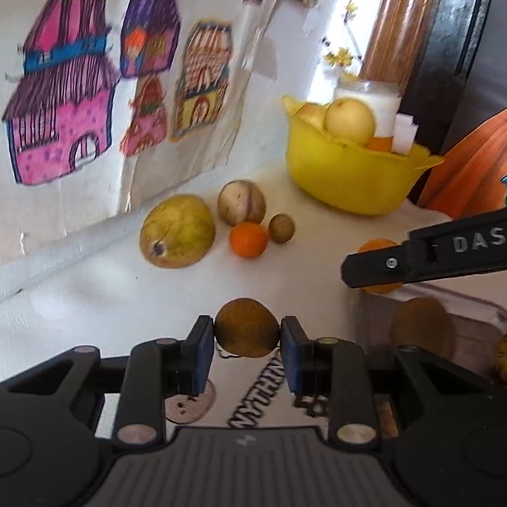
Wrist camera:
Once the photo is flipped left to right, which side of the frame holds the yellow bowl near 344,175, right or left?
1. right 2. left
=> 2
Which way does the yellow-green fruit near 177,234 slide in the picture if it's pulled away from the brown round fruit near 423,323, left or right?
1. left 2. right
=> 1
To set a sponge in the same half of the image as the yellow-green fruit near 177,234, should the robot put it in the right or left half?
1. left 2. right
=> 1
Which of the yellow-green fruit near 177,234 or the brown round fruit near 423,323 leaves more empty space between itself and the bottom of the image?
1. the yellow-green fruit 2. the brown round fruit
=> 1
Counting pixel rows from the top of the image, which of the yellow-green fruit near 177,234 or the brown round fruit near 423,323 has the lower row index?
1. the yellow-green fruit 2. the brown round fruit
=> 1
